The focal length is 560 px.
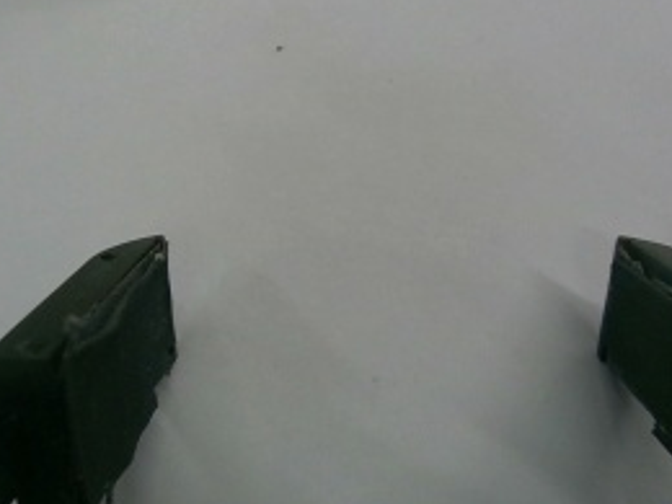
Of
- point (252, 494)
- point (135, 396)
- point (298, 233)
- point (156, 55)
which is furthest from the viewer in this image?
point (156, 55)

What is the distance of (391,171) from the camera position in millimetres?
123

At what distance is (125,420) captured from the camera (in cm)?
7.1

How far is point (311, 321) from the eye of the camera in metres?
0.11

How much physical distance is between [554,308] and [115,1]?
0.13 meters

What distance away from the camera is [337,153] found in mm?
125

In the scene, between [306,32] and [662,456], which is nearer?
[662,456]

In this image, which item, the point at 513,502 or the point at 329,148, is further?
the point at 329,148

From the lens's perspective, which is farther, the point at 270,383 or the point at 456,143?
the point at 456,143

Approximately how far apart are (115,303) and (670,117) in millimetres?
128

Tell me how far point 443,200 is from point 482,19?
0.06 metres

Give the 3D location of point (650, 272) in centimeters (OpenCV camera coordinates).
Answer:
(4.7, 0.3, 8.3)

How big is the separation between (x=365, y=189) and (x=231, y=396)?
50 millimetres

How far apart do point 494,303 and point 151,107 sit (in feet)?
0.29

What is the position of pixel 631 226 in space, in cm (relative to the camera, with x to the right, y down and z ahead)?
(6.2, -0.5, 11.7)

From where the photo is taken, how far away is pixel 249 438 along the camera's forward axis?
0.321 feet

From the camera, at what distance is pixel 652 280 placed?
0.267ft

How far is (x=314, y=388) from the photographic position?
102 mm

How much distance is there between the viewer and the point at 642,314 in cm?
8.3

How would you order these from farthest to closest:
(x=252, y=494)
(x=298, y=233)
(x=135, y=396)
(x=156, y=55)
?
(x=156, y=55) > (x=298, y=233) > (x=252, y=494) > (x=135, y=396)

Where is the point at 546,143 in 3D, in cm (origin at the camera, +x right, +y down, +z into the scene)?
(4.8, -2.5, 12.6)

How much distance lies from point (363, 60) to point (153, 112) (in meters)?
0.05

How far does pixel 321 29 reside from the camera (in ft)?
0.46
